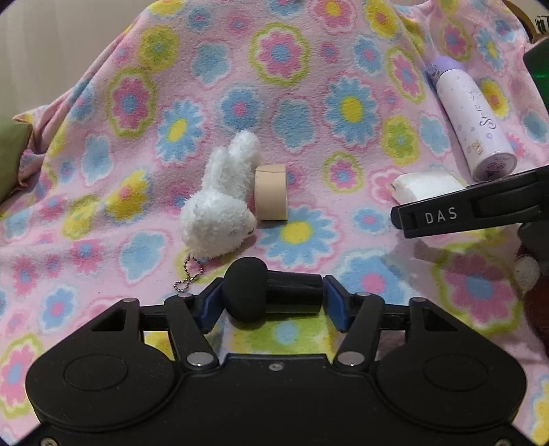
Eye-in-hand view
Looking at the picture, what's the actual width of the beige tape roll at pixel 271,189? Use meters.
0.026 meters

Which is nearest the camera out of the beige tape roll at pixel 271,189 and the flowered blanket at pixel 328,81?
the beige tape roll

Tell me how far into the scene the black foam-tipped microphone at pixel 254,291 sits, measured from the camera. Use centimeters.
12.8 centimeters

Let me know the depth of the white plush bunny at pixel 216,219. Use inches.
6.5 inches

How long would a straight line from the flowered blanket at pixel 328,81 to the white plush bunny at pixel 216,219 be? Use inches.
7.8 inches

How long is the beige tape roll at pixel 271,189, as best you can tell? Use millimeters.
46 millimeters

